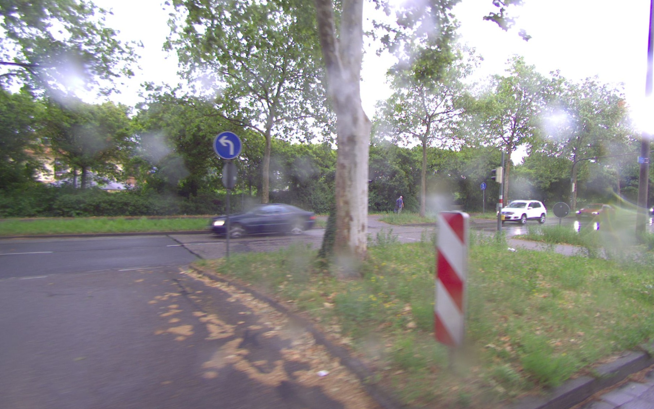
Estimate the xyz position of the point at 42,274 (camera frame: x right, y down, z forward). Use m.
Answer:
(-5.68, 1.35, 7.19)

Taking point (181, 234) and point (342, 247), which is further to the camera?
point (181, 234)

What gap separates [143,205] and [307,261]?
17896mm

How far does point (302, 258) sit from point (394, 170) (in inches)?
974

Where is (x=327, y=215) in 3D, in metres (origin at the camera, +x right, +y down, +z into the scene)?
(0.00, 0.20, 6.43)

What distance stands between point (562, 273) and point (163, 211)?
20584 millimetres

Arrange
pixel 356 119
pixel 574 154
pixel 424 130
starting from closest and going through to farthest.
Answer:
pixel 356 119 < pixel 424 130 < pixel 574 154

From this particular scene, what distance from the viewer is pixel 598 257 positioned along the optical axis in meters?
8.94

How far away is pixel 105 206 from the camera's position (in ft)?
65.5

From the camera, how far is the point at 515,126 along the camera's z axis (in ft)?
98.0

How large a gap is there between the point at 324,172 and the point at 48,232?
66.1 feet

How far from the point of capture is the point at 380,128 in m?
24.1

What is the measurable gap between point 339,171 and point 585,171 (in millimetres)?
49757

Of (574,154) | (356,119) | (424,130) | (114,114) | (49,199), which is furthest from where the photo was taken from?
(574,154)

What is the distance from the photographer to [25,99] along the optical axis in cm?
1879

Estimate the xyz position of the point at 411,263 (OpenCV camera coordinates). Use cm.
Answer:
(182, 122, 767)

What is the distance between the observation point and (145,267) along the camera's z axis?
26.5 feet

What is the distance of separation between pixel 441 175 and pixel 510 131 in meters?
6.83

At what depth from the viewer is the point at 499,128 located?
93.4 ft

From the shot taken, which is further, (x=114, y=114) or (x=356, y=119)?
(x=114, y=114)

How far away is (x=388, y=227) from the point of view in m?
10.9

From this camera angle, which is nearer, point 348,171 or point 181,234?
point 348,171

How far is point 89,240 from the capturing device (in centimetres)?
1224
